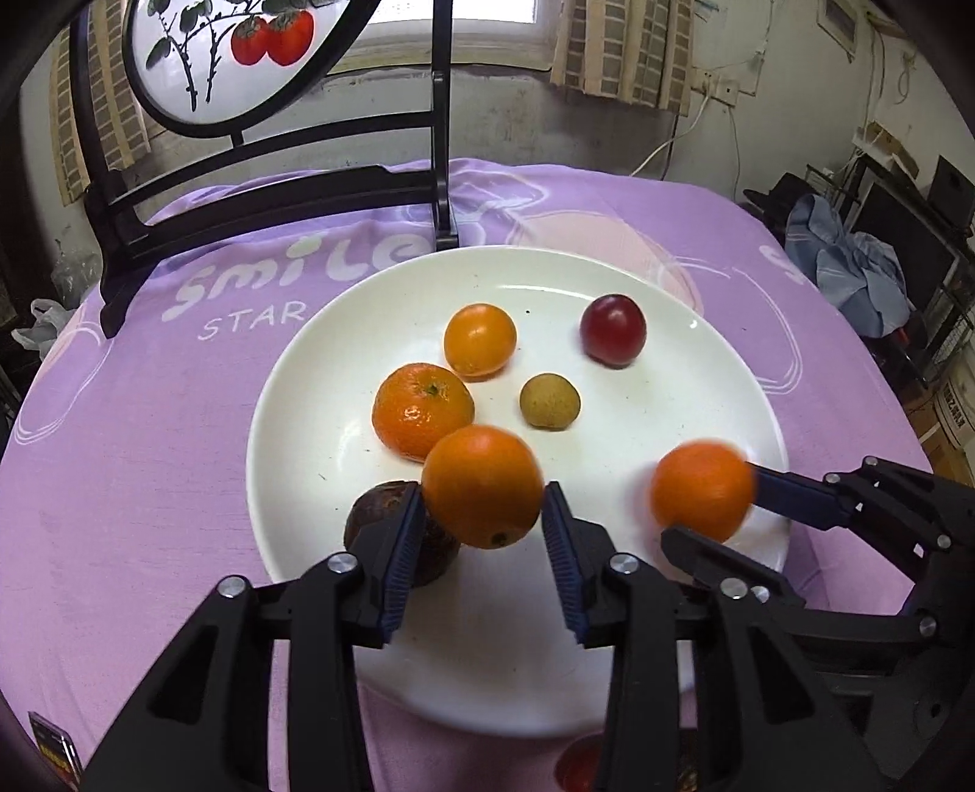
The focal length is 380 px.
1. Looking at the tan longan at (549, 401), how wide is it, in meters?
About 0.029 m
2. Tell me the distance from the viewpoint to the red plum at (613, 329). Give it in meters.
About 0.186 m
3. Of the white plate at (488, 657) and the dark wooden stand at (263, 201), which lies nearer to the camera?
The white plate
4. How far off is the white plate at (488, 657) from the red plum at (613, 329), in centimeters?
About 16.4 cm
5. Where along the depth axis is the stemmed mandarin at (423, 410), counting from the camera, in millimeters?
About 147 mm
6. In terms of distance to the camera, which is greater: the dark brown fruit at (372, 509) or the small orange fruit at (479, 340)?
The small orange fruit
